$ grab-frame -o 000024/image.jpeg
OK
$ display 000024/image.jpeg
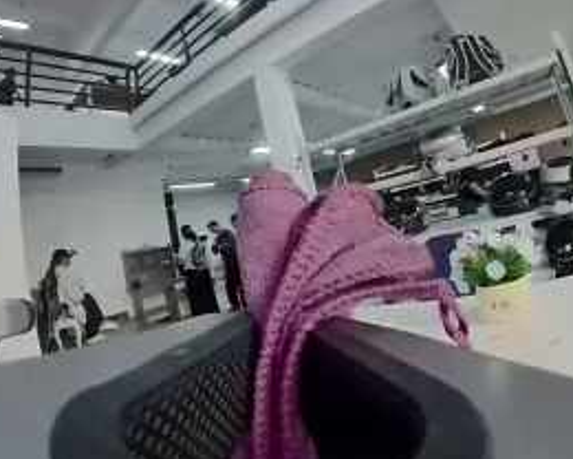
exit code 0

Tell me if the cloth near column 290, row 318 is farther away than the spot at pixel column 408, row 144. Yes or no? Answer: No
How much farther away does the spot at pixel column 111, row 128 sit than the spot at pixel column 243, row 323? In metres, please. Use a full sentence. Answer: Subtracting the depth of the spot at pixel column 243, row 323 from that of the spot at pixel column 111, row 128 gives 3.72 metres.
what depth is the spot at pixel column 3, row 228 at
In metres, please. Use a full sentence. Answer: The distance from the camera to the spot at pixel column 3, row 228 is 1.80 metres.
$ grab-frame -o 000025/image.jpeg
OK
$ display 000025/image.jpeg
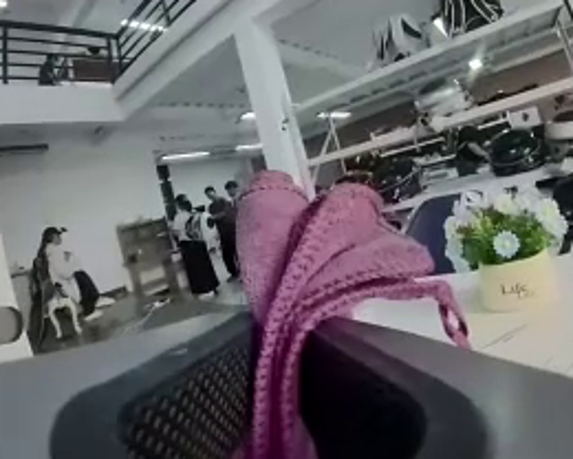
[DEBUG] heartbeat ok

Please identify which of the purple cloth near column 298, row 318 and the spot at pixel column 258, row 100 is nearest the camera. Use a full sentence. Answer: When the purple cloth near column 298, row 318 and the spot at pixel column 258, row 100 are compared by distance to the camera, the closer is the purple cloth near column 298, row 318.
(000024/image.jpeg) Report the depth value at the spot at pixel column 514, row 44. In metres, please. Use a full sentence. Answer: From the lens, the spot at pixel column 514, row 44 is about 2.98 metres away.
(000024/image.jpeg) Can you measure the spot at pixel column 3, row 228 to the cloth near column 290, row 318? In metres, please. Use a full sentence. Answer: The 3D distance between the spot at pixel column 3, row 228 and the cloth near column 290, row 318 comes to 2.50 metres.
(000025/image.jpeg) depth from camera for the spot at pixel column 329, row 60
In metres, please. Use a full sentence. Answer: The spot at pixel column 329, row 60 appears at a camera distance of 3.88 metres.
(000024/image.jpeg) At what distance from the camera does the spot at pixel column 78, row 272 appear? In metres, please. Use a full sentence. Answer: Relative to the camera, the spot at pixel column 78, row 272 sits at a depth of 3.56 metres.
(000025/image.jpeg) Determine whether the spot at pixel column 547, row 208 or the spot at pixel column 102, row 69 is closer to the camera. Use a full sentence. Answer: Of the spot at pixel column 547, row 208 and the spot at pixel column 102, row 69, nearest the camera position is the spot at pixel column 547, row 208.
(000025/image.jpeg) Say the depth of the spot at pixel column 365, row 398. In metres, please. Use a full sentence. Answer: From the look of it, the spot at pixel column 365, row 398 is 0.08 metres from the camera.
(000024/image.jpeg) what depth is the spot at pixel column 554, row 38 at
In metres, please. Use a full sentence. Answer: Looking through the camera, the spot at pixel column 554, row 38 is about 1.38 metres away.
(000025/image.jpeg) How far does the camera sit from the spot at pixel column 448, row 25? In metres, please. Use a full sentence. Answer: The spot at pixel column 448, row 25 appears at a camera distance of 1.55 metres.
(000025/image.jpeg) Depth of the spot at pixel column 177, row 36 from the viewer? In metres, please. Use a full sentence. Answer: The z-distance from the camera to the spot at pixel column 177, row 36 is 2.68 metres.
